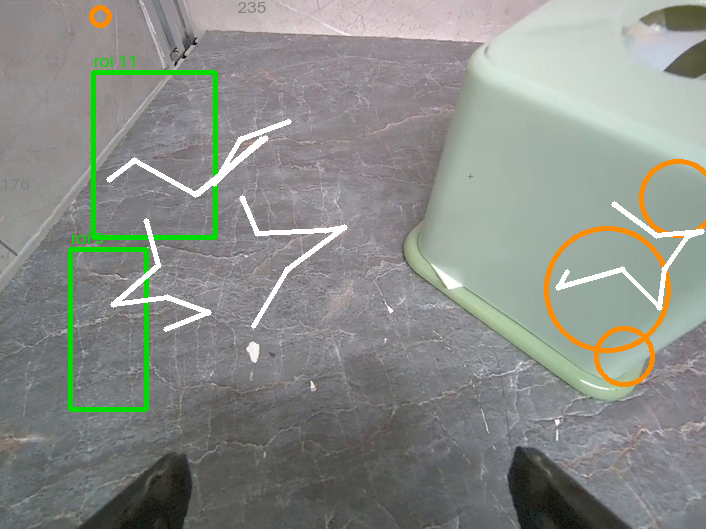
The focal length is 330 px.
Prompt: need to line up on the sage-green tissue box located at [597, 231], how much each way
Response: right 8.1 cm, up 5.3 cm

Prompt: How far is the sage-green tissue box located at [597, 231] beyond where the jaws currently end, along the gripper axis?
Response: 4.3 cm

